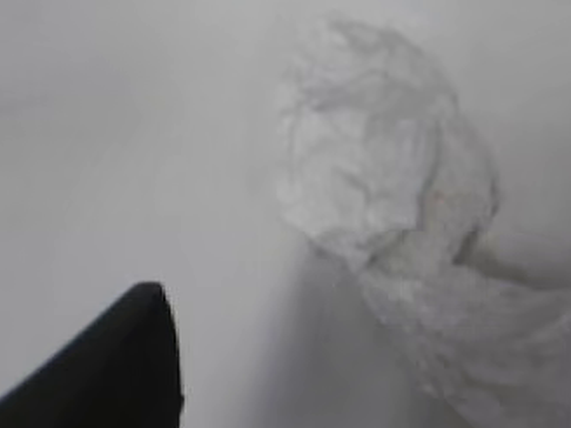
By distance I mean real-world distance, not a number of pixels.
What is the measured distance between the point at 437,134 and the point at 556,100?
2.5 centimetres

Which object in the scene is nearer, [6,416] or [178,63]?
[6,416]

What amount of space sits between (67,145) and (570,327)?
112mm

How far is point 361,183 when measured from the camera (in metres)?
0.173

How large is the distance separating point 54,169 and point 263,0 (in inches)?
2.27

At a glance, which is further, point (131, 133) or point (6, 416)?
point (131, 133)

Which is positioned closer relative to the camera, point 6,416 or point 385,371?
point 6,416

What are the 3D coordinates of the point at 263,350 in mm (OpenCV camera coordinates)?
(-4, 29, 188)

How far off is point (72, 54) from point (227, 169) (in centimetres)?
4.0

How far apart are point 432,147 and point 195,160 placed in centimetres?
5.0

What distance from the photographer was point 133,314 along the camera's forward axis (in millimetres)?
110

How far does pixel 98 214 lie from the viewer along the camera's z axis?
0.190m

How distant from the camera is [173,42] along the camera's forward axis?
0.593 feet

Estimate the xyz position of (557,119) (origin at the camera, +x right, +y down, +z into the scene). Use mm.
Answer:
(55, -19, 168)

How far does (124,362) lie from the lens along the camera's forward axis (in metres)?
0.101

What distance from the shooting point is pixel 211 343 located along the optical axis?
0.623ft

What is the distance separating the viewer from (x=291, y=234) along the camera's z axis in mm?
183

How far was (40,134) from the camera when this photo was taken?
189 millimetres

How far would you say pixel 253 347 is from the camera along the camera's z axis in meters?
0.188

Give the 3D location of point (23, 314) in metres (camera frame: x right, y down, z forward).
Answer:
(-0.056, 0.021, 0.197)

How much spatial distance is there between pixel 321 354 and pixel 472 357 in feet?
0.106
